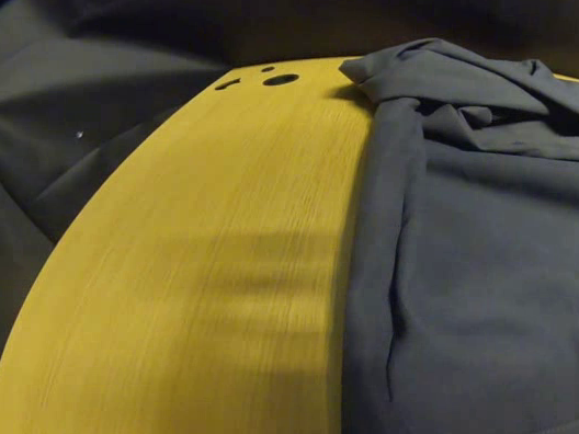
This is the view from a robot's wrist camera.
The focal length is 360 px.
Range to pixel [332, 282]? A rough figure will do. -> Maybe 0.20 meters.
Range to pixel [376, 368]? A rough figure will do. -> Maybe 0.14 meters.
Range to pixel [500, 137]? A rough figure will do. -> Maybe 0.27 meters.
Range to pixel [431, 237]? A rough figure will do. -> Maybe 0.19 meters.
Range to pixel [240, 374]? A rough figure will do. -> Maybe 0.16 meters.
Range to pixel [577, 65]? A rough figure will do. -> Maybe 0.42 meters.
